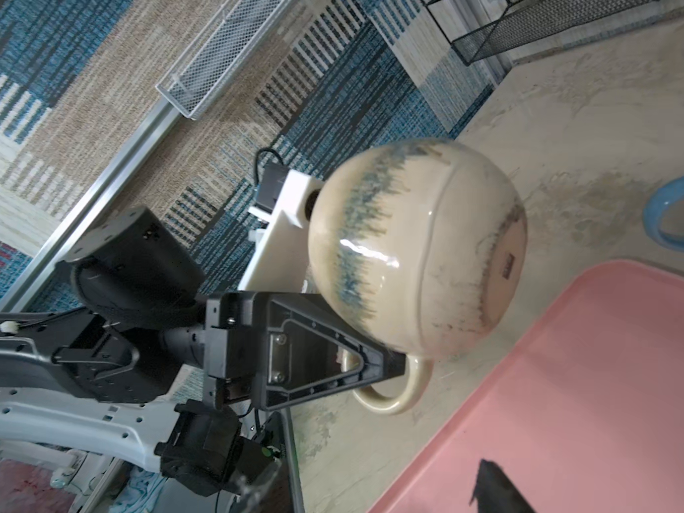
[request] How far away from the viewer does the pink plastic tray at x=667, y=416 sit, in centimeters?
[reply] 20.7 cm
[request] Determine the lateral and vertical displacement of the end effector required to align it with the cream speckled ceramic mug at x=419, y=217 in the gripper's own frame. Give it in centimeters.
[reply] 1.6 cm right / 5.4 cm up
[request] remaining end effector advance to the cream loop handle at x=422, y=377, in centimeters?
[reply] 7.5 cm
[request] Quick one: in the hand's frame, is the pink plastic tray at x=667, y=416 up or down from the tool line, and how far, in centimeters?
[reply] 7.1 cm down
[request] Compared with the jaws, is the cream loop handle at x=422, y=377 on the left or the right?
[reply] right
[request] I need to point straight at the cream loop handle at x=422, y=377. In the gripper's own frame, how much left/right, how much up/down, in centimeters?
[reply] 2.3 cm right / 2.8 cm down
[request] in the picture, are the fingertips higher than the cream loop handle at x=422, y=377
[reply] no
